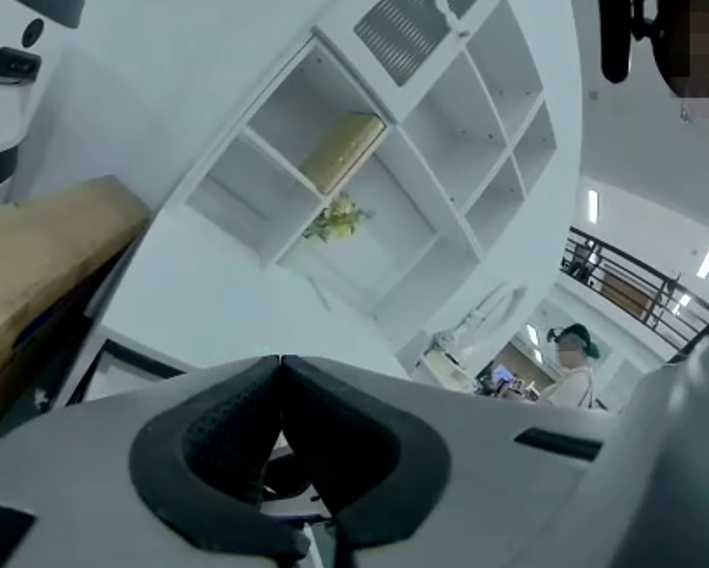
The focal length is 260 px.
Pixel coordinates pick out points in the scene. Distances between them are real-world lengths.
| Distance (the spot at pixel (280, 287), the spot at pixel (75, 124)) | 796 mm |
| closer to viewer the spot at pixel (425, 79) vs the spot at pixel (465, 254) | The spot at pixel (425, 79) |
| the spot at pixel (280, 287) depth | 792 mm |
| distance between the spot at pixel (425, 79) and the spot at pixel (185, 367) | 840 mm |
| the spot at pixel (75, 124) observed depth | 375 mm |
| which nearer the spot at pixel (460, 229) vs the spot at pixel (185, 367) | The spot at pixel (185, 367) |
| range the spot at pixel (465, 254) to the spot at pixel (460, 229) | 279 mm |
